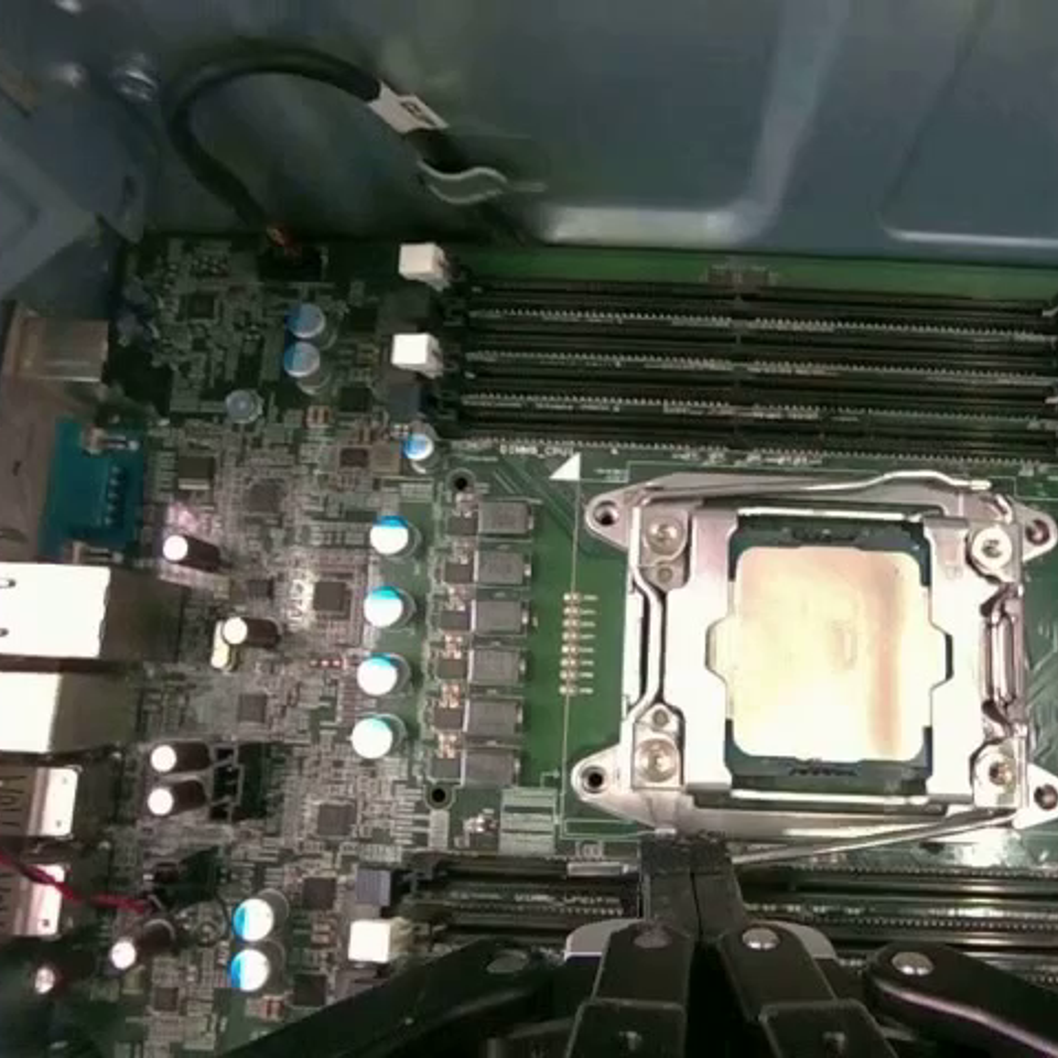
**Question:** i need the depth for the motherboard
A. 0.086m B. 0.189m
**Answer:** B

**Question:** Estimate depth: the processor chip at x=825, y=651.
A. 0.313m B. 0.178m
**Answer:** B

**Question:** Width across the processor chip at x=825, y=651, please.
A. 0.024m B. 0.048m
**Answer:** B

